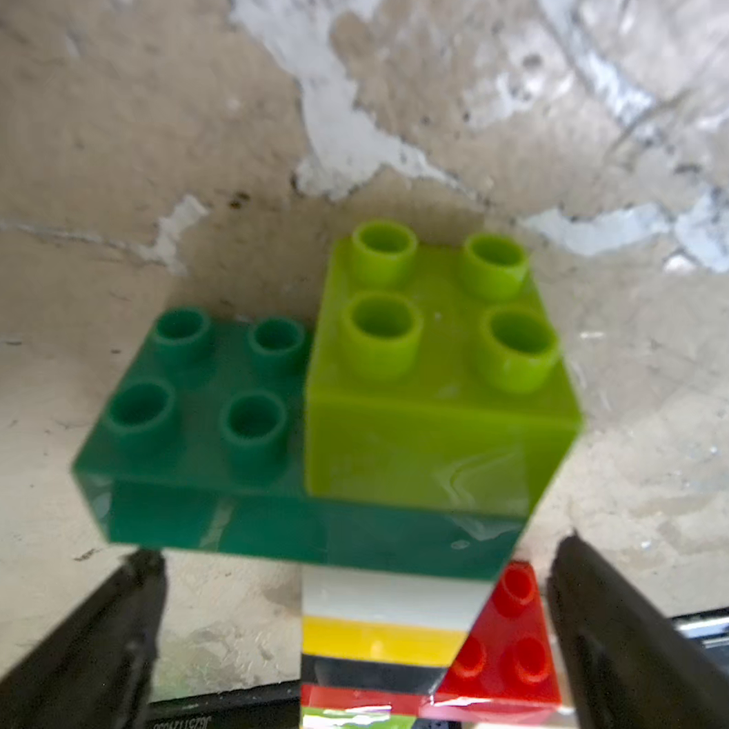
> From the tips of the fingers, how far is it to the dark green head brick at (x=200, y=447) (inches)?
That's about 2.0 in.
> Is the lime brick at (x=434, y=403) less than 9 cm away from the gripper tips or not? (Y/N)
Y
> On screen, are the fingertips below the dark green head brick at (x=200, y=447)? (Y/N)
Y.
